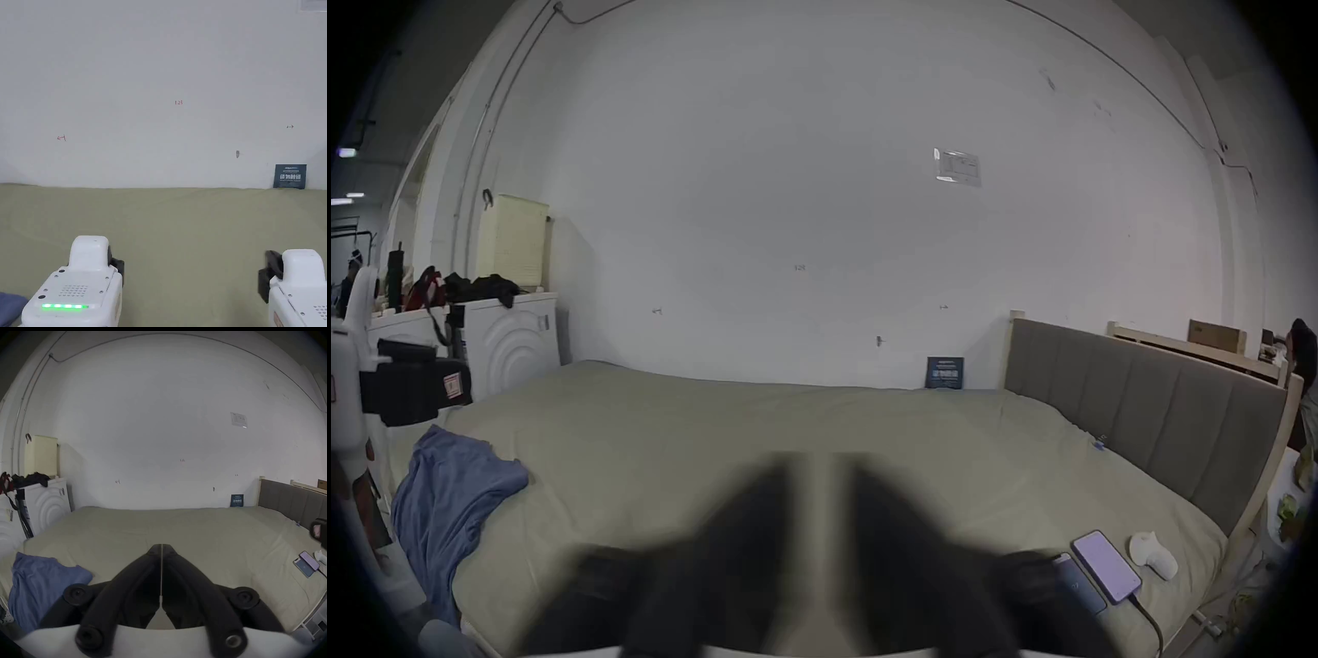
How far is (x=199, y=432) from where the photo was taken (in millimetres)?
1055

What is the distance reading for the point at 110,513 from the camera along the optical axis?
99.0 cm

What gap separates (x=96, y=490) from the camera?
117.3 cm

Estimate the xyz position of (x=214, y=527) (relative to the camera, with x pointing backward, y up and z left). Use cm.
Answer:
(-74.5, -22.0, -33.9)

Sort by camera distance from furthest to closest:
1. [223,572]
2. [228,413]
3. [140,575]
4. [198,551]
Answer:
1. [228,413]
2. [198,551]
3. [223,572]
4. [140,575]

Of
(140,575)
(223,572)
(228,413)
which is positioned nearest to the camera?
(140,575)

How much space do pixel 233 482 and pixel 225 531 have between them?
2.325 feet

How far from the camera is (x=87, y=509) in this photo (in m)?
1.07

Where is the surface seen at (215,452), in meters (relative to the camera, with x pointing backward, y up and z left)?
(-1.098, 0.419, -0.523)

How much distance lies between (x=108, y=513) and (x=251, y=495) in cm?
156.2

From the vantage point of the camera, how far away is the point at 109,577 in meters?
0.35

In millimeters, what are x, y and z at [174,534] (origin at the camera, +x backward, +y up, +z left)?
(-690, -234, -64)

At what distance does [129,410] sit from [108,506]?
1037 millimetres

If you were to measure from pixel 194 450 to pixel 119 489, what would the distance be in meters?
0.84

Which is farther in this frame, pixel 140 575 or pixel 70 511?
pixel 70 511

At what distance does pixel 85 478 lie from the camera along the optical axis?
45.01 inches

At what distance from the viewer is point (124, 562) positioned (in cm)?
44.7

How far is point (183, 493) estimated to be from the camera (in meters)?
1.18

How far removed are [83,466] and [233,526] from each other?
1.51 meters

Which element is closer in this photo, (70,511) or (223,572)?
(223,572)

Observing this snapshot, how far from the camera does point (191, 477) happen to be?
1.15 metres

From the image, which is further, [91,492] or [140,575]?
[91,492]

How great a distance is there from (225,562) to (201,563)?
11.0cm
